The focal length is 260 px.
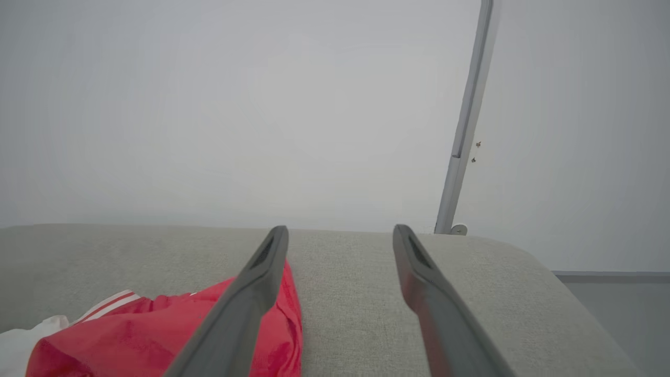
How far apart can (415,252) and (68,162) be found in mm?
796

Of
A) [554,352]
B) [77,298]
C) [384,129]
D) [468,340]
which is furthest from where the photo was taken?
[384,129]

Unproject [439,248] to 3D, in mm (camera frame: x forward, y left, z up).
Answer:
(447, -182, -105)

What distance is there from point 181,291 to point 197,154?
331 mm

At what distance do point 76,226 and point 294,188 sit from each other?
432 millimetres

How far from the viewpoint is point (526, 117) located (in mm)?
594

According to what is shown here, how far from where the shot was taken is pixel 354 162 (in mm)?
586

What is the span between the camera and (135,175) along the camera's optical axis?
58.4 centimetres

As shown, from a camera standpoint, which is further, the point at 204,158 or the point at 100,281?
the point at 204,158

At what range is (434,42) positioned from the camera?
1.617ft

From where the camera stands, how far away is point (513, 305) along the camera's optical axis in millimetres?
334

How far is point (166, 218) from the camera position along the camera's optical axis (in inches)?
24.72

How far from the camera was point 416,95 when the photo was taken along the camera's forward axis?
531 millimetres

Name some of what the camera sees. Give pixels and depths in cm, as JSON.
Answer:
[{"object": "pale wall", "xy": [209, 104], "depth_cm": 53.0}, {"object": "slanting grey pole", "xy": [466, 121], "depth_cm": 57.7}]

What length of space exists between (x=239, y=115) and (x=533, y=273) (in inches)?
23.68

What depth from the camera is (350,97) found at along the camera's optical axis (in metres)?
0.53

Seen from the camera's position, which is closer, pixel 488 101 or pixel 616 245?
pixel 488 101

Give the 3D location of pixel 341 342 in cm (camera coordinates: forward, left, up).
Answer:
(27.6, -0.7, -16.5)
